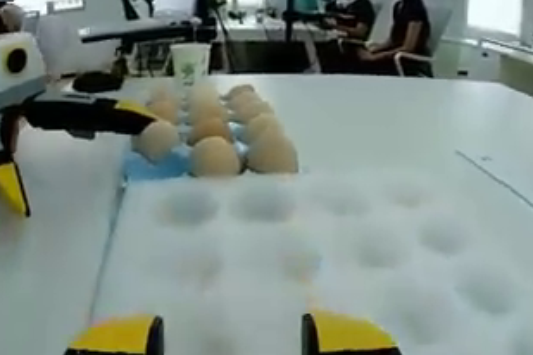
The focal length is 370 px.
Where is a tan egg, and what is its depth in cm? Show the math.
Position in the image: (216, 159)
Opposite edges: (190, 156), (237, 156)
Size in the image = 237 - 190 = 47 px
Physical size ≈ 3.5 cm
Depth = focal length * physical size / size in the image = 370 * 3.5 / 47 = 27.6 cm
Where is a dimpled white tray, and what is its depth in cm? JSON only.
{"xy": [232, 255], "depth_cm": 18.7}
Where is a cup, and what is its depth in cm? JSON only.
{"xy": [188, 56], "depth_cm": 60.5}
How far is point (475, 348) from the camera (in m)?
0.115
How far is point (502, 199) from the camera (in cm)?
28.9
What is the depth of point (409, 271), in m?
0.169
